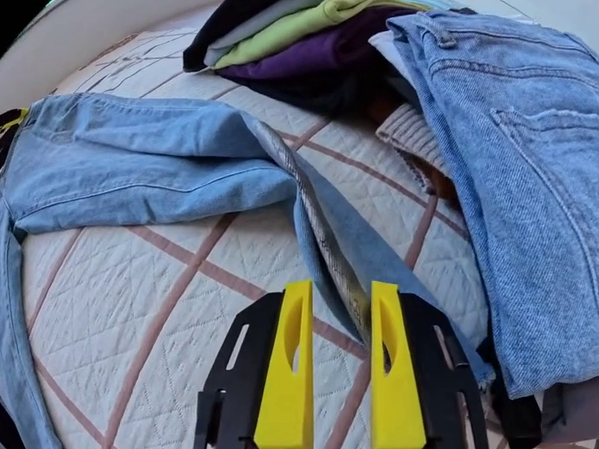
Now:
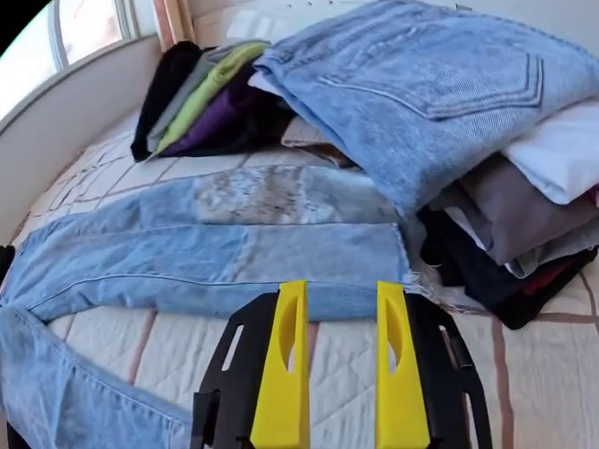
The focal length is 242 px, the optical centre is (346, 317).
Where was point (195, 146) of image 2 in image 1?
[263, 79]
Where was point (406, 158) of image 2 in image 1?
[554, 348]
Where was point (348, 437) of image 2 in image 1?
out of view
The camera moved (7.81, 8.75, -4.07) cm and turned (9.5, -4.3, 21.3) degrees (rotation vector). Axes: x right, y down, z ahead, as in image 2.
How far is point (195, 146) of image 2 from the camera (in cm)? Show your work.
In image 1: (263, 79)
Lens distortion: too large to triangulate
Depth ≈ 33.7 cm
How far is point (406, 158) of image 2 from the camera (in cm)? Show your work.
In image 1: (554, 348)
Lens distortion: too large to triangulate
Depth ≈ 12.9 cm
